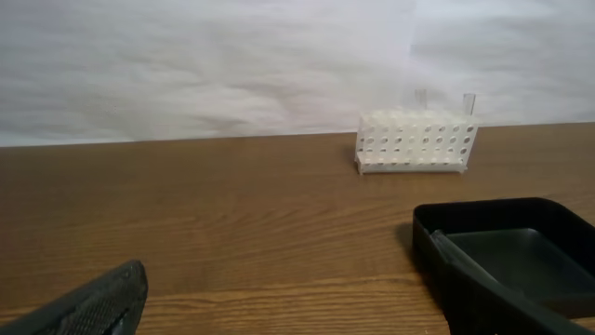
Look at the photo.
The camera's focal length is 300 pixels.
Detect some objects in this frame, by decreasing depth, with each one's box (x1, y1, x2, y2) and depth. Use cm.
1. white test tube rack: [355, 90, 478, 174]; 47.3 cm
2. black plastic tray: [413, 198, 595, 335]; 32.6 cm

